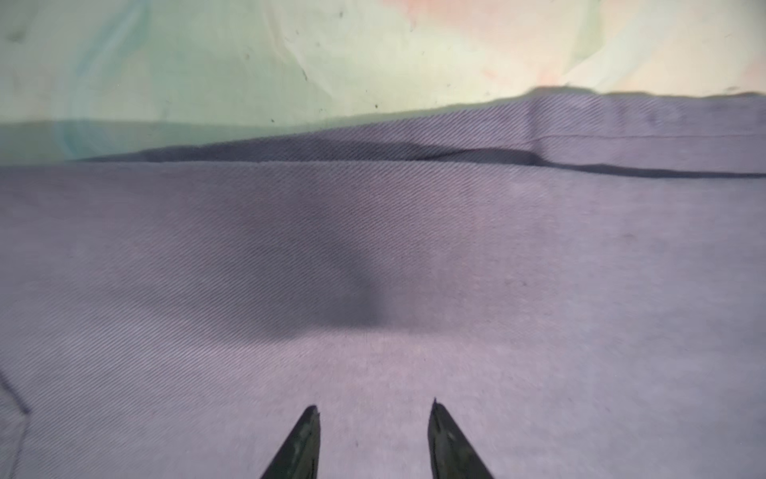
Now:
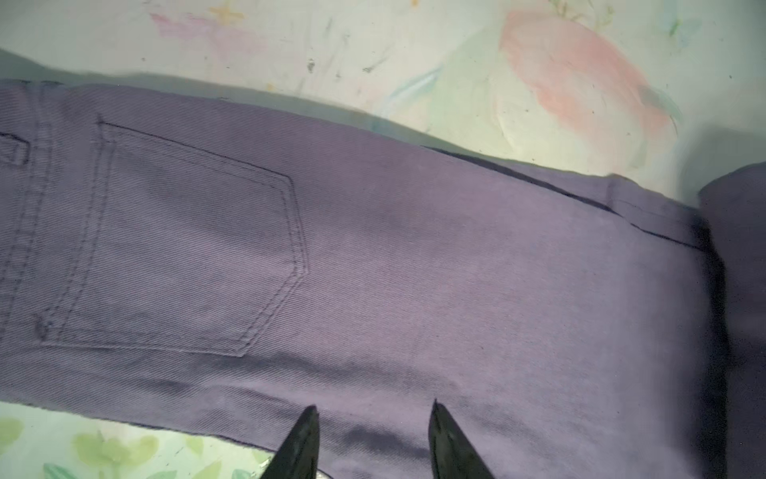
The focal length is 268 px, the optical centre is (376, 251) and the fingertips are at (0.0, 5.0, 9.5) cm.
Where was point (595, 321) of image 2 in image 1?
[541, 363]
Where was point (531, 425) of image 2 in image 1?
out of view
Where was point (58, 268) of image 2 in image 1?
out of view
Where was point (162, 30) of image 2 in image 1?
out of view
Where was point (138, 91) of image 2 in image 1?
out of view
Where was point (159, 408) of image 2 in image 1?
out of view
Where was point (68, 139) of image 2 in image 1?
out of view
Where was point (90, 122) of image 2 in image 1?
out of view
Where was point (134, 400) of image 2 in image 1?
out of view
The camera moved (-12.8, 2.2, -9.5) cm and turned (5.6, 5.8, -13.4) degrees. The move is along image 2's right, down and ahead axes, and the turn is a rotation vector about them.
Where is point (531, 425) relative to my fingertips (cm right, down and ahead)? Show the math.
Same point in image 1: out of view, so can't triangulate
Depth by eye ≈ 22.3 cm
Right of the camera ≈ 13.0 cm
Down from the camera ≈ 13.5 cm
From the fingertips = (right, down, depth) - fingertips = (13.0, 13.5, 22.3) - (0.0, 5.0, 9.5) = (13.0, 8.5, 12.8) cm
Would closing now pinch that exact spot? no
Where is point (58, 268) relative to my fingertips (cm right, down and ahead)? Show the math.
Same point in image 1: out of view, so can't triangulate
Depth by eye ≈ 16.4 cm
Right of the camera = (x - centre x) · depth / focal length = (58 - 376) · 16.4 / 268 = -19.5 cm
Down from the camera = (y - centre y) · depth / focal length = (268 - 251) · 16.4 / 268 = 1.0 cm
From the fingertips = (right, down, depth) - fingertips = (-19.5, 1.0, 16.4) - (0.0, 5.0, 9.5) = (-19.5, -4.0, 6.9) cm
Would closing now pinch that exact spot? no
